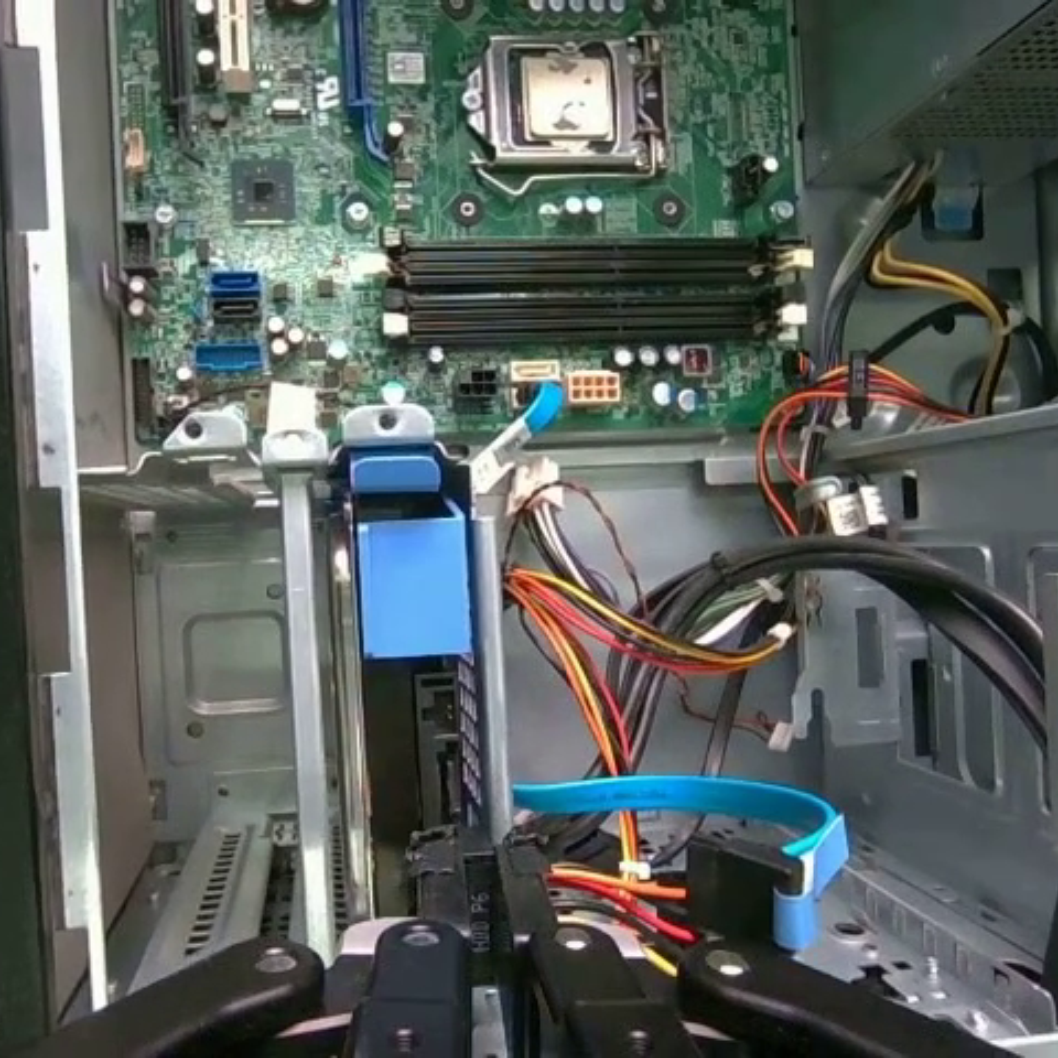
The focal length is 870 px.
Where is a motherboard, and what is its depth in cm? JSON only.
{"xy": [448, 208], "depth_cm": 31.4}
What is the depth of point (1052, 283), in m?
0.346
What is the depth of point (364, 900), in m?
0.172
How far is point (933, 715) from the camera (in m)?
0.275
